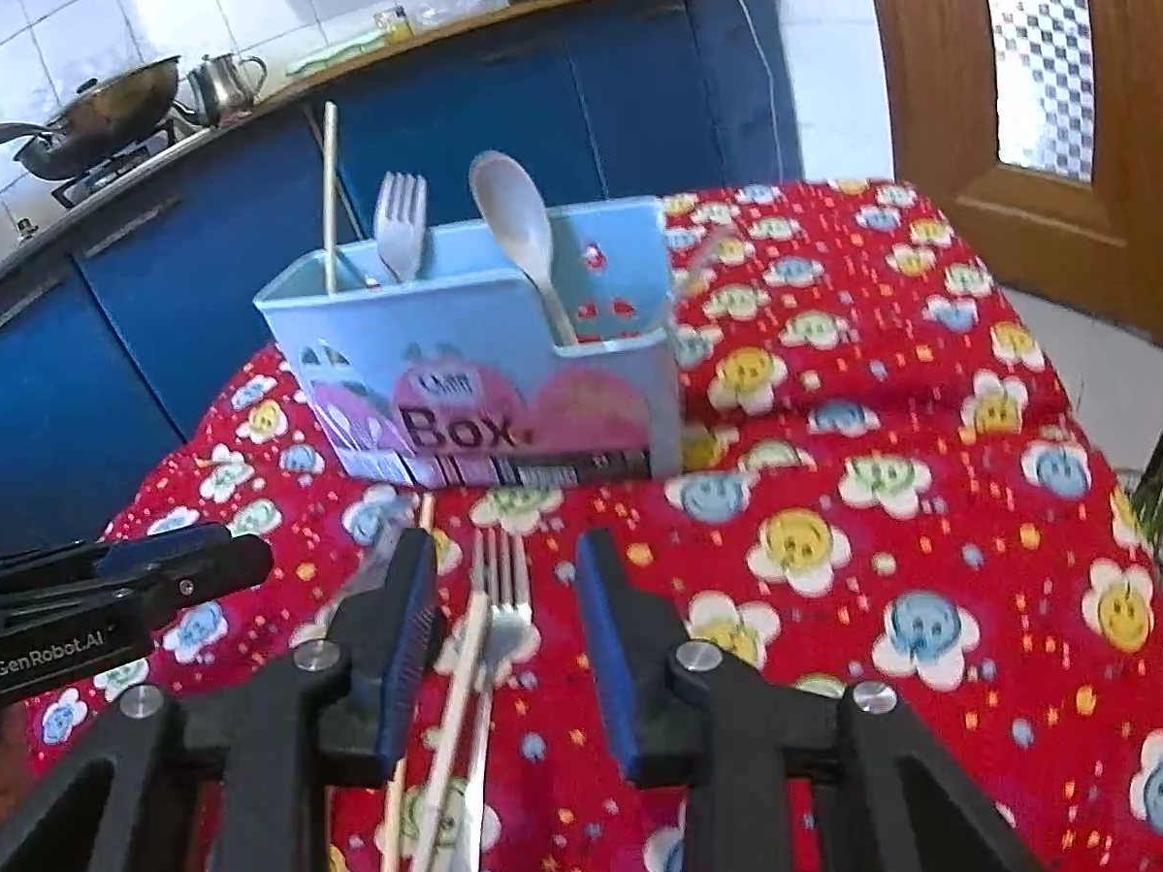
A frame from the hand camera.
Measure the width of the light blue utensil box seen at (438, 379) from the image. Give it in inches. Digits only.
5.0

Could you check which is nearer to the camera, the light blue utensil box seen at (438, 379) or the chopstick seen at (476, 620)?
chopstick

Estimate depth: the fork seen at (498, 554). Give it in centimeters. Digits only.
24.7

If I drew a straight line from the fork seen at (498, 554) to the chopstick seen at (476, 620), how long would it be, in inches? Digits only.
1.5

